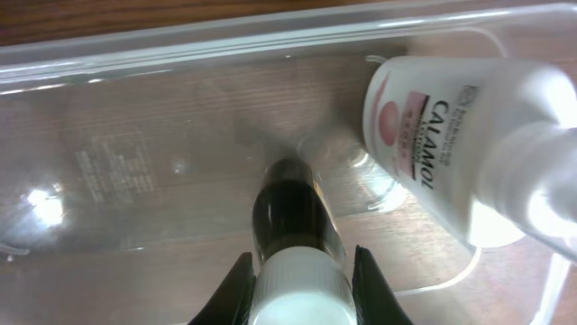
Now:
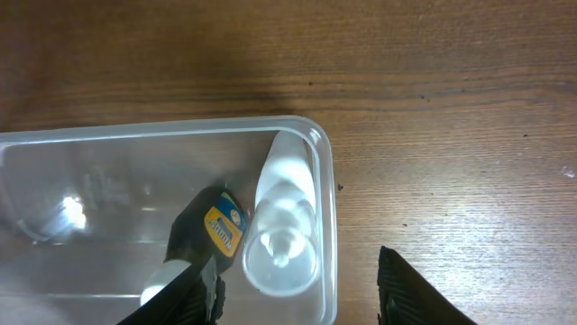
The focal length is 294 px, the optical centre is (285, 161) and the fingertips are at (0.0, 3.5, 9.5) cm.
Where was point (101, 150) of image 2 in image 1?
[104, 110]
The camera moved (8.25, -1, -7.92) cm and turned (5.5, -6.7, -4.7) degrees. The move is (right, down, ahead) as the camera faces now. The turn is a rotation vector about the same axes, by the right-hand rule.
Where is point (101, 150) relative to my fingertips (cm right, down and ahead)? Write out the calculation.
In image 1: (104, 110)
Lens distortion: small
Without the rotation = (104, 110) rotated by (-5.5, 6.7, 4.7) degrees = (154, 129)
Shift in x = 154 - 101 = 53 px
Pixels from centre = 154 - 285 = -131 px
Depth = (focal length * move right - pixels from centre * move ahead) / shift = (294 * 8.25 - (-131) * (-7.92)) / 53 = (2425.5 - 1037.52) / 53 = 1387.98 / 53 = 26.2 cm
Right of the camera ~ -16.6 cm
Down from the camera ~ -1.0 cm
From the fingertips = (right, down, depth) - fingertips = (-16.6, -1.0, 26.2) - (0.0, 3.5, 9.5) = (-16.6, -4.5, 16.7) cm
Would the fingertips close on that exact spot? no
